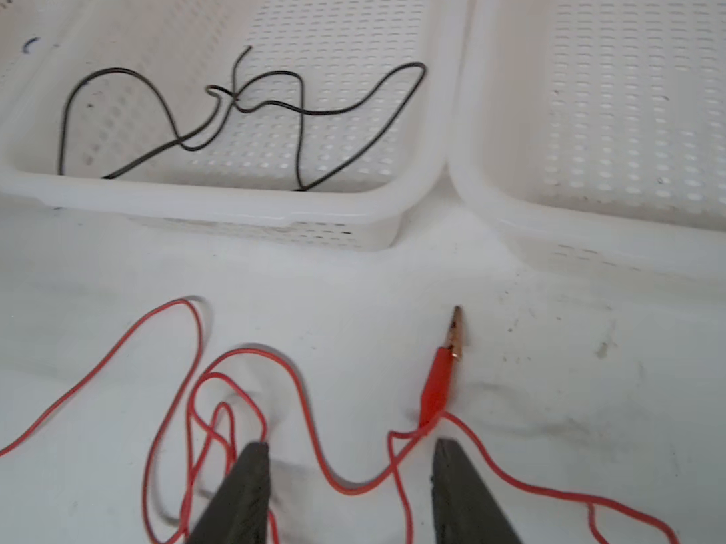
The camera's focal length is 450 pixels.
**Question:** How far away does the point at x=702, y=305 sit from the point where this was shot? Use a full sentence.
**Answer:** From the lens, the point at x=702, y=305 is about 9.8 inches away.

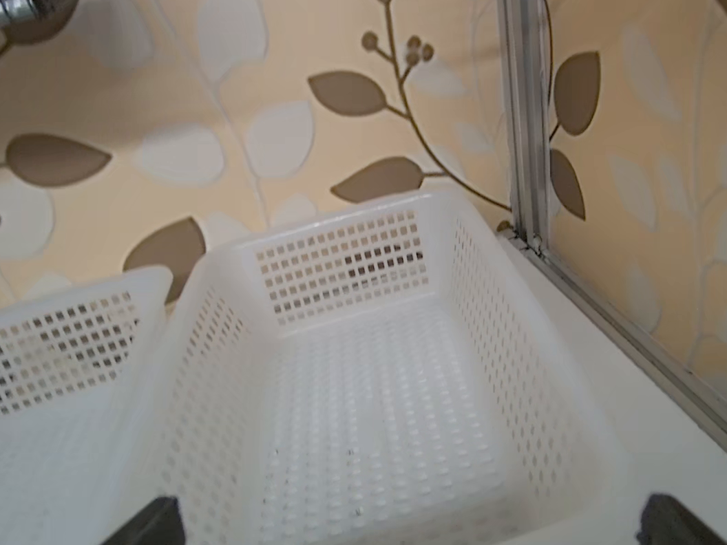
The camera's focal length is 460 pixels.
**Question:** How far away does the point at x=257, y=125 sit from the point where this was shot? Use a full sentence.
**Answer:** From the lens, the point at x=257, y=125 is about 19.3 inches away.

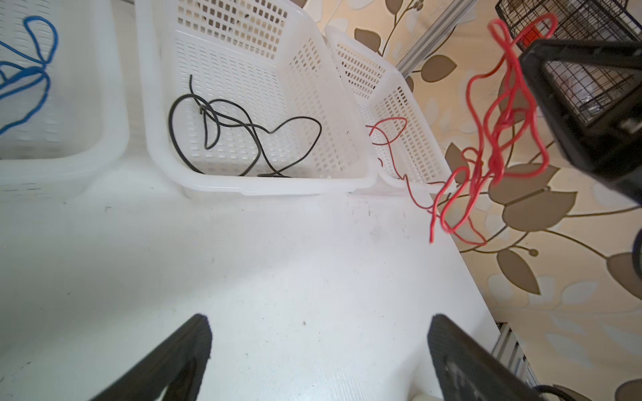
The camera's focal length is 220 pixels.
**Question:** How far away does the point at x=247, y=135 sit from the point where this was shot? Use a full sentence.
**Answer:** From the lens, the point at x=247, y=135 is about 13.5 inches away.

